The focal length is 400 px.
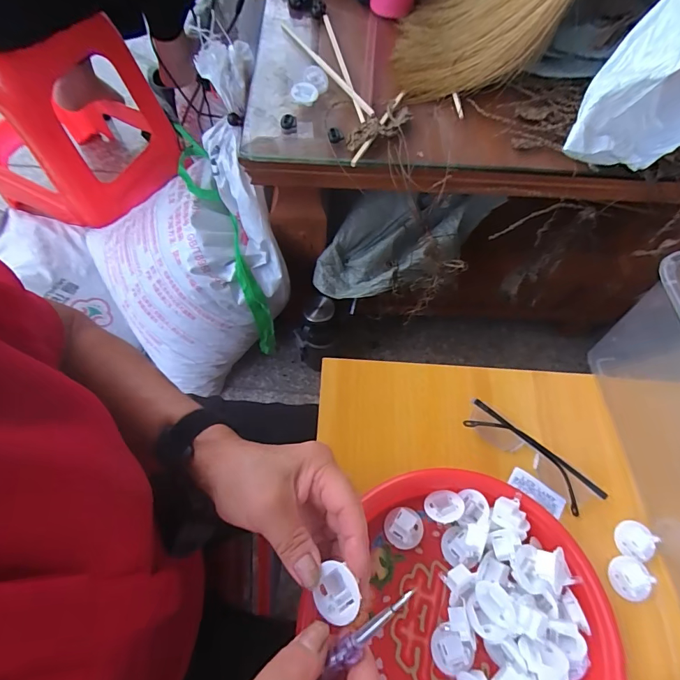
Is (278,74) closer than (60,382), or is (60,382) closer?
(60,382)

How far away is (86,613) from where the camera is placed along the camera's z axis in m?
0.20

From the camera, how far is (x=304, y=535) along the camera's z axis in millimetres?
252

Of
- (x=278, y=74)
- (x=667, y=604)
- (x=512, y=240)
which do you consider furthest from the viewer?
(x=512, y=240)

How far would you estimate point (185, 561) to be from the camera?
316 mm

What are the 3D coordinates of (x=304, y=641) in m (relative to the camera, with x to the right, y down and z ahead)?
(-0.019, 0.165, 0.221)

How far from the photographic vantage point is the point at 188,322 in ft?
2.36

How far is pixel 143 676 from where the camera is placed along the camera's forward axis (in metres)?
0.24

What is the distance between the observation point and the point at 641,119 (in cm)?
44.1

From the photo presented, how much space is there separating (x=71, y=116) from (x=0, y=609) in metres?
1.31

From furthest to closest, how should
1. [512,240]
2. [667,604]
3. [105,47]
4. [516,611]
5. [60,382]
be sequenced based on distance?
1. [105,47]
2. [512,240]
3. [667,604]
4. [516,611]
5. [60,382]

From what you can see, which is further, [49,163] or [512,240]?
[49,163]

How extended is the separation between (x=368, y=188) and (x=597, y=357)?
0.35m

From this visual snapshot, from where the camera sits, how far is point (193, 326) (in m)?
0.72

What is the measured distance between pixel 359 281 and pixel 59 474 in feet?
1.75

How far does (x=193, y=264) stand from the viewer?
0.63m

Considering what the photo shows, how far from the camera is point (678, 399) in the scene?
1.273ft

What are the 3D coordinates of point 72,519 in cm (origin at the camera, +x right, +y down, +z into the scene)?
(-13.4, 9.0, 20.2)

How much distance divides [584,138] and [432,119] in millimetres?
185

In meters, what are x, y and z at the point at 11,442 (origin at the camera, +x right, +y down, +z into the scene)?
(-0.155, 0.049, 0.191)

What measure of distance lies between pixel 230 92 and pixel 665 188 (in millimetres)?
584

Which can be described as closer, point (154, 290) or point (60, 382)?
point (60, 382)

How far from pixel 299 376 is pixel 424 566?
622mm
